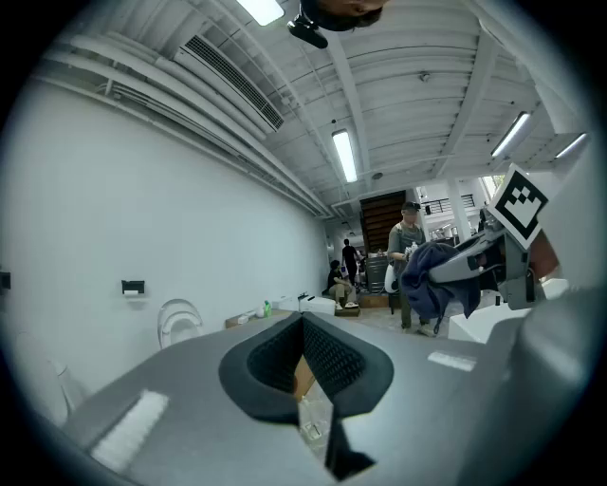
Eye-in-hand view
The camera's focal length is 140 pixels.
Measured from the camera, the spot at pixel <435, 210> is 262.2 cm away.
